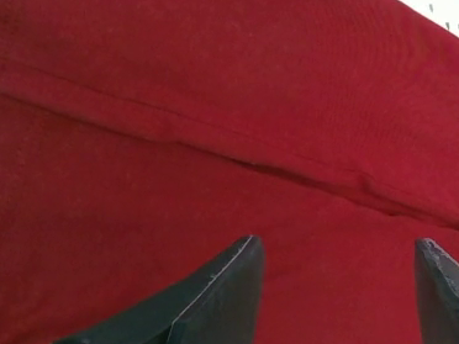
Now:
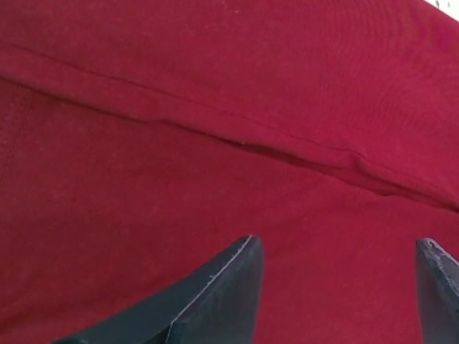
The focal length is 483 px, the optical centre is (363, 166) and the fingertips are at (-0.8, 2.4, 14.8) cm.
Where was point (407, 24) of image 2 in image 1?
[417, 46]
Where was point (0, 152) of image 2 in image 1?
[19, 172]
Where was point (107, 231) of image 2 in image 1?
[119, 249]
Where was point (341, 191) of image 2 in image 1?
[348, 211]
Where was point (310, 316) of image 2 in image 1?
[315, 334]
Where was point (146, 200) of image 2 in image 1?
[157, 219]
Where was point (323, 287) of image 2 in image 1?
[328, 306]
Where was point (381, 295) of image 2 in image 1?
[387, 314]
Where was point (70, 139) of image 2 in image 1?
[86, 160]
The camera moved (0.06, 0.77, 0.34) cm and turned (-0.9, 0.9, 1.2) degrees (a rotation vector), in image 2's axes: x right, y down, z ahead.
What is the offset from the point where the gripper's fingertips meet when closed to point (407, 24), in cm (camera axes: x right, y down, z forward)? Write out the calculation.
In image 1: (417, 46)
Lens distortion: small
Corrected for the turn = (417, 46) rotated by (0.9, -0.9, -1.2) degrees = (407, 37)
Disparity in y = 37 − 24 = 13 px
Pixels from centre = 37 − 166 = -129 px
Depth = (focal length × move down − pixels from centre × move ahead) / disparity = (483 × 0.77 − (-129) × 0.34) / 13 = (371.91 − (-43.86)) / 13 = 415.77 / 13 = 32.0 cm
Right of the camera = (x − centre x) × depth / focal length = (407 − 363) × 32.0 / 483 = 2.9 cm
Down from the camera = (y − centre y) × depth / focal length = (24 − 166) × 32.0 / 483 = -9.4 cm
Offset = (right, down, depth) − fingertips = (2.9, -9.4, 32.0) − (-0.8, 2.4, 14.8) = (3.7, -11.8, 17.2) cm
Between the fingers? no
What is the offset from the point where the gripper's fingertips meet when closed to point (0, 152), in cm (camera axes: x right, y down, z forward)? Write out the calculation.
In image 1: (19, 172)
Lens distortion: small
Corrected for the turn = (19, 172) rotated by (0.9, -0.9, -1.2) degrees = (8, 172)
Disparity in y = 172 − 152 = 20 px
Pixels from centre = 172 − 166 = 6 px
Depth = (focal length × move down − pixels from centre × move ahead) / disparity = (483 × 0.77 − 6 × 0.34) / 20 = (371.91 − 2.04) / 20 = 369.87 / 20 = 18.5 cm
Right of the camera ≈ -14.1 cm
Down from the camera ≈ -0.6 cm
Offset = (right, down, depth) − fingertips = (-14.1, -0.6, 18.5) − (-0.8, 2.4, 14.8) = (-13.3, -3.0, 3.7) cm
Between the fingers? no
